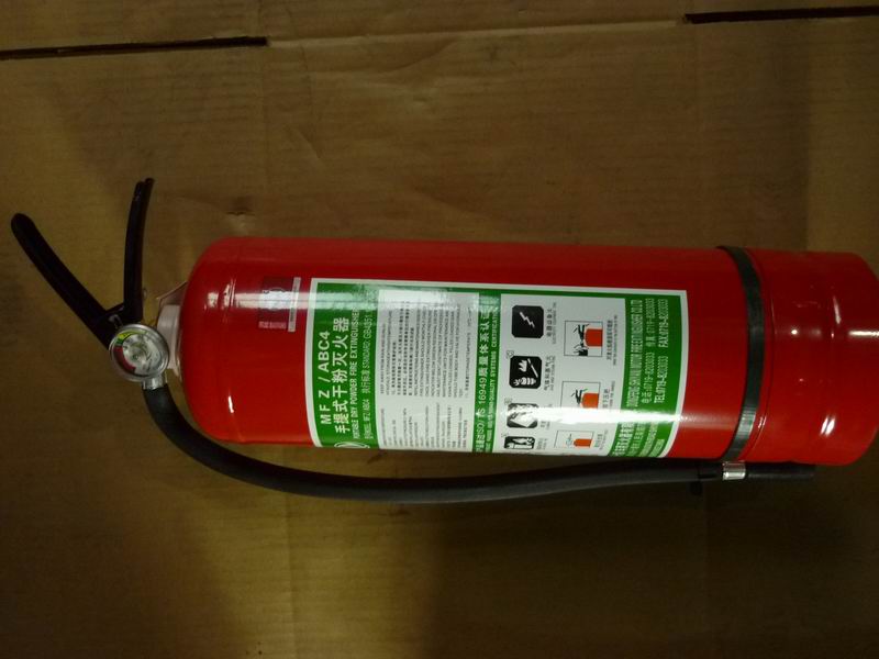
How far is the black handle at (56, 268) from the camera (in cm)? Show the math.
Edges: (149, 178), (108, 348)
Real size: about 11.2 cm
Apparent size = sqrt((149 - 108)^2 + (348 - 178)^2) = 175 px
Focal length: about 840 px
Depth = focal length * real size / apparent size = 840 * 11.2 / 175 = 53.8 cm
